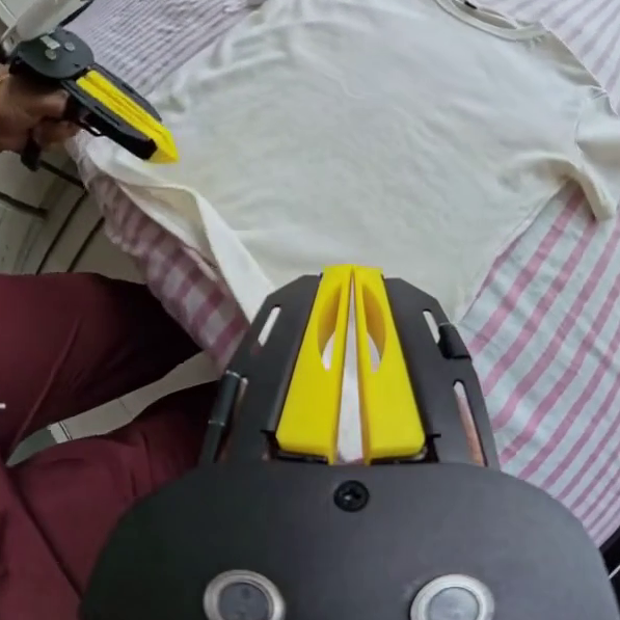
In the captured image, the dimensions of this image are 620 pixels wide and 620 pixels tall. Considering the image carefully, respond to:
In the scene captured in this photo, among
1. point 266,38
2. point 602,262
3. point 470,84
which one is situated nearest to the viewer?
point 602,262

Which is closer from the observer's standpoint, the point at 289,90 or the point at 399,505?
the point at 399,505

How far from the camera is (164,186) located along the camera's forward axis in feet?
1.052

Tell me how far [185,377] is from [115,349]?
0.594 m

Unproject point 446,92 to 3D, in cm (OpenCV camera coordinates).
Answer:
(16.3, -26.8, 26.7)

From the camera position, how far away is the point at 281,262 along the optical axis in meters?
0.290

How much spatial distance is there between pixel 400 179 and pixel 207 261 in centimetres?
22.4

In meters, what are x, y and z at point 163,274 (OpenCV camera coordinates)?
(-0.173, -0.037, 0.321)

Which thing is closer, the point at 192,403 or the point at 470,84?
the point at 470,84

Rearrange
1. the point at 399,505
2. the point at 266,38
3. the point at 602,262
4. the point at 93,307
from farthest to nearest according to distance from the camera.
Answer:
1. the point at 93,307
2. the point at 266,38
3. the point at 602,262
4. the point at 399,505

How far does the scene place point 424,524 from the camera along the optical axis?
4.2cm

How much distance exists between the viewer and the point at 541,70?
0.238 meters

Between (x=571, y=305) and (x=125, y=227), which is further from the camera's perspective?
(x=125, y=227)

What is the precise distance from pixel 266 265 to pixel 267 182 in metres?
0.095

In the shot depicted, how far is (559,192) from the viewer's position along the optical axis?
24.4 cm

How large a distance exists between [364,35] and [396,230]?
30.1 centimetres

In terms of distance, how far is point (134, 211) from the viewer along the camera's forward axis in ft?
1.085

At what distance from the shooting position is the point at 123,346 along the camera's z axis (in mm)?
440

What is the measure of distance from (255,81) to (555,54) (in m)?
0.474

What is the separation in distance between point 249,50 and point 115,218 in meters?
0.309

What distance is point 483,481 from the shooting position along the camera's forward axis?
4.6cm

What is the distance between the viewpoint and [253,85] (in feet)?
1.019

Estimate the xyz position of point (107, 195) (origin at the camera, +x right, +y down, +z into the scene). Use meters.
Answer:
(-0.305, -0.154, 0.353)
